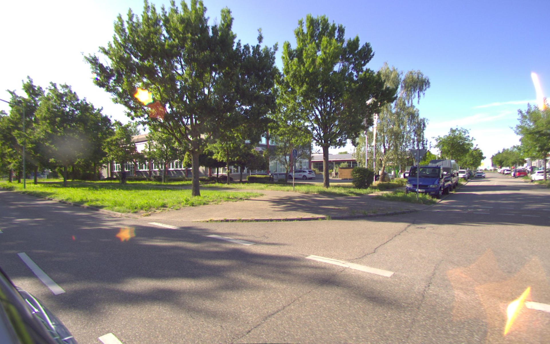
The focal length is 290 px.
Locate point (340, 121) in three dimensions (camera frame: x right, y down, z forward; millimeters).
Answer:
(4773, -3307, 19570)

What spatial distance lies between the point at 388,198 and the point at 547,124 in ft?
89.5

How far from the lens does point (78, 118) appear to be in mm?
28772

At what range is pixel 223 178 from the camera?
124ft

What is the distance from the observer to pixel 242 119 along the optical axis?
46.0 ft

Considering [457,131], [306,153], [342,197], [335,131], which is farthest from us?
[457,131]

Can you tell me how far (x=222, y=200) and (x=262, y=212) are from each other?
452 centimetres

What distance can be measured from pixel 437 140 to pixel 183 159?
105 ft

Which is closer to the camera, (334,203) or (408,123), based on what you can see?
(334,203)

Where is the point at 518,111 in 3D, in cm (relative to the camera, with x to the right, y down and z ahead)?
(3232, -751, 3724)

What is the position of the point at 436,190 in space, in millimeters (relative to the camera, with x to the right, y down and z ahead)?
(9969, 1135, 17138)

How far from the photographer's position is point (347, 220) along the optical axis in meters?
9.46

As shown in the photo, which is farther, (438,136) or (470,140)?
(438,136)

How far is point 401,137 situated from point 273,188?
15.5 metres

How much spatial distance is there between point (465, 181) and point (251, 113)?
4225cm

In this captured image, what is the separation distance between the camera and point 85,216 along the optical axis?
11.2m

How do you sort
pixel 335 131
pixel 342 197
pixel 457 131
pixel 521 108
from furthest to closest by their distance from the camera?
pixel 521 108, pixel 457 131, pixel 335 131, pixel 342 197

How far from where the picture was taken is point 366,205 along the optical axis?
13257mm

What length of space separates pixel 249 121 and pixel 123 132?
115ft

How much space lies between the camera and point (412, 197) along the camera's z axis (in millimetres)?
15814

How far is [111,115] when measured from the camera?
2009 inches

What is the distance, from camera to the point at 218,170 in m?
33.7
